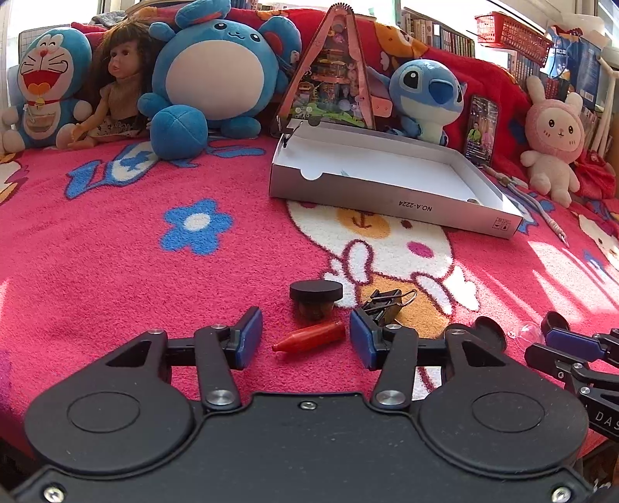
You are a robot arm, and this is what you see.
Which sits further from the lens, pixel (78, 294) or pixel (440, 159)? -> Pixel (440, 159)
Which is at a greater distance from the camera, pixel (344, 67) or the pink patterned blanket near (115, 251)? -> Pixel (344, 67)
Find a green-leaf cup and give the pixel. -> Not in the image
